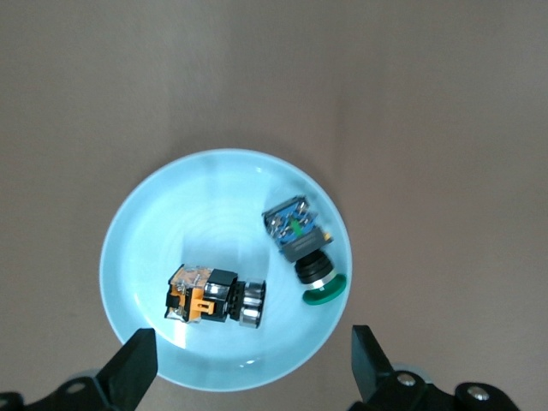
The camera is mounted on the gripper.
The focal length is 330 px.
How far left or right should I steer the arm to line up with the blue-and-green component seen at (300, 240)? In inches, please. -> 1 in right
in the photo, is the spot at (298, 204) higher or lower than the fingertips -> higher
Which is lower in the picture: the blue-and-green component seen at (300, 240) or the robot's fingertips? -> the robot's fingertips
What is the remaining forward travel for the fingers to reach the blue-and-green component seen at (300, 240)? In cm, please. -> 8 cm
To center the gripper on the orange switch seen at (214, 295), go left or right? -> left
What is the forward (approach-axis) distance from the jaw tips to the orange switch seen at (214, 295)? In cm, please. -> 6 cm
